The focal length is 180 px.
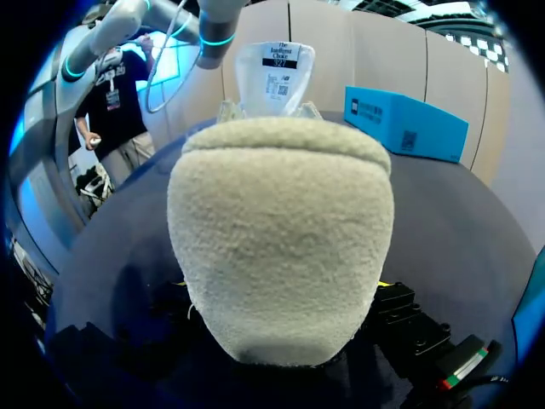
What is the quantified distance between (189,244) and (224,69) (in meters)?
2.056

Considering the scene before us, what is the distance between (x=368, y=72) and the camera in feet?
4.072

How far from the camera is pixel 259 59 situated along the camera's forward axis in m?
0.119

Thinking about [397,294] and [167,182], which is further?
[167,182]

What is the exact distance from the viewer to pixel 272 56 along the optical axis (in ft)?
0.382

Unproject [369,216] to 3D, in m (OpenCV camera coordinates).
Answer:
(0.022, 0.002, 0.043)

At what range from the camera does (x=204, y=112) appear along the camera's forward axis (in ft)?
5.338

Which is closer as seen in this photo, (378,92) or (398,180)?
(398,180)

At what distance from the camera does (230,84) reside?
57.99 inches

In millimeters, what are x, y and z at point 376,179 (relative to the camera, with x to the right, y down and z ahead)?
(24, -8, 42)

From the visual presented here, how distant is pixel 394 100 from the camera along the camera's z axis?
29.1 cm

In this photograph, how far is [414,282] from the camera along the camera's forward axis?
11.8cm

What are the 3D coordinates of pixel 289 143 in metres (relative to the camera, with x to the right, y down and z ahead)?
(0.001, -0.016, 0.041)

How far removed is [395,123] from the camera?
0.312m

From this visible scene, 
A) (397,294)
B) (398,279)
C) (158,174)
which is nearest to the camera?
(397,294)

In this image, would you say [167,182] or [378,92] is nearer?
[167,182]

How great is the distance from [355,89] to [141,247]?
0.670m

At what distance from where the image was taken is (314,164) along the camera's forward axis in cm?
4.1

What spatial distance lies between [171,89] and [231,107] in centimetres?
207.0

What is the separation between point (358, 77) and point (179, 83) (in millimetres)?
1843

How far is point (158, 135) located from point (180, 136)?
1616mm

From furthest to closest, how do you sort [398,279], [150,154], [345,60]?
[345,60]
[150,154]
[398,279]

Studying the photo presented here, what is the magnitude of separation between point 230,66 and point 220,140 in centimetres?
200.3
